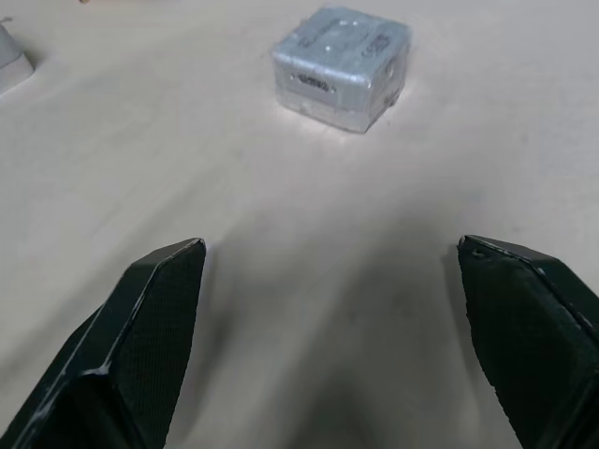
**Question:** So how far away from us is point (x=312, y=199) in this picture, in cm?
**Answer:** 12.2

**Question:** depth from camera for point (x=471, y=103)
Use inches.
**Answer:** 5.6

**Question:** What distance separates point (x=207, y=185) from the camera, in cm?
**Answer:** 12.8

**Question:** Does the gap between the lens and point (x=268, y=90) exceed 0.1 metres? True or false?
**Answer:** true

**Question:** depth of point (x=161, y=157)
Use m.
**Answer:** 0.137

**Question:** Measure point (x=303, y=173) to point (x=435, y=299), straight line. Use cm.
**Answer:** 5.9

